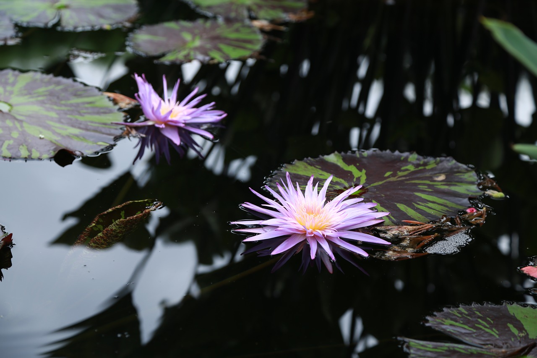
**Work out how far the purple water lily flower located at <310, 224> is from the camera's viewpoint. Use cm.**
71.1

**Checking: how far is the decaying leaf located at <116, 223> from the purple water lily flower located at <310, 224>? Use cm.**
19.6

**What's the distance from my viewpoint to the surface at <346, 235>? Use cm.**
71.6

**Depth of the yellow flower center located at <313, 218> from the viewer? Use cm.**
71.2

